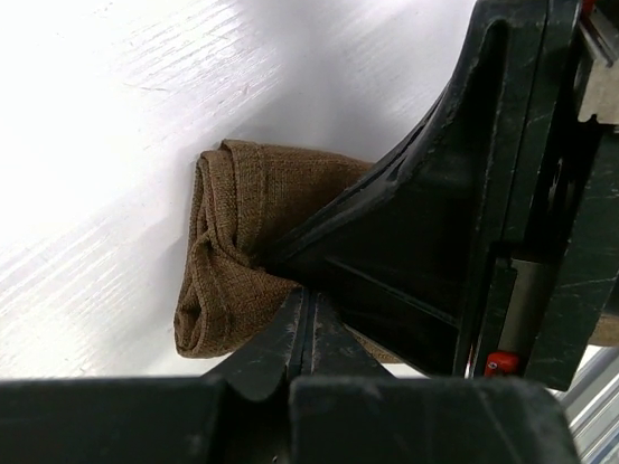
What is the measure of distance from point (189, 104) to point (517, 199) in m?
0.12

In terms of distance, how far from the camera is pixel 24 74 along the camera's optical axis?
13.6 cm

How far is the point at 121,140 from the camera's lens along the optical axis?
0.492 ft

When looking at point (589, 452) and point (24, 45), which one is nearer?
point (24, 45)

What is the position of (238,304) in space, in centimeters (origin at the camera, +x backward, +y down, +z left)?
(-14.7, 2.4, 2.3)

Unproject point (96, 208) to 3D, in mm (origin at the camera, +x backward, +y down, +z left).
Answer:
(-152, -8, 72)

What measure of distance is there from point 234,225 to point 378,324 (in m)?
0.06

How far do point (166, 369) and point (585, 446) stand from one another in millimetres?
320

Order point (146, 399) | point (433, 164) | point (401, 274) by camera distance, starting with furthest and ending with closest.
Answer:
point (401, 274)
point (433, 164)
point (146, 399)

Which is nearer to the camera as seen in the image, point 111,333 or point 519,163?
point 519,163

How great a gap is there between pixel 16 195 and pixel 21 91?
0.03m

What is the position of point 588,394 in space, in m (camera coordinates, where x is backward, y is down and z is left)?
(-0.297, 0.116, -0.199)

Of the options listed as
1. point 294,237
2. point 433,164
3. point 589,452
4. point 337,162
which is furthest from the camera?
point 589,452

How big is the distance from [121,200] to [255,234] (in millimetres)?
48

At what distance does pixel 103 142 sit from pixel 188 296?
0.191ft

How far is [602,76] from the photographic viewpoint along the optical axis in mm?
63

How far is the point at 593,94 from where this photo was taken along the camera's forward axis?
0.07 meters

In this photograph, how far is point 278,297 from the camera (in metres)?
0.15

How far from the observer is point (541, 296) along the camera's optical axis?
94mm

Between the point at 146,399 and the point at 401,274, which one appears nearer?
the point at 146,399

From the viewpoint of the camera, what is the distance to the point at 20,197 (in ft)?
0.47

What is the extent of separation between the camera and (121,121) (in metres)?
0.15

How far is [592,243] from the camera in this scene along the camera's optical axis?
3.15 inches
